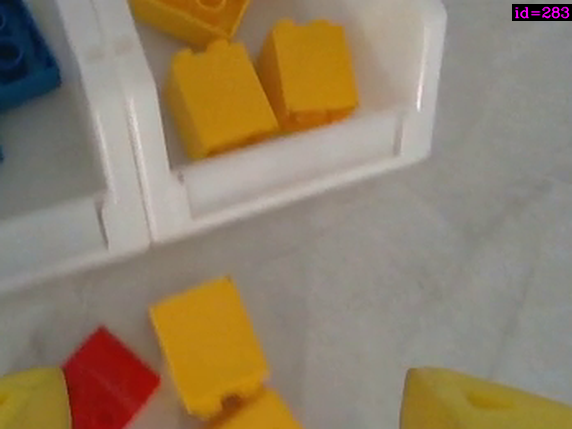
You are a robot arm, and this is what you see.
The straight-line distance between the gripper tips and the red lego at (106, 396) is 15.1 centimetres.
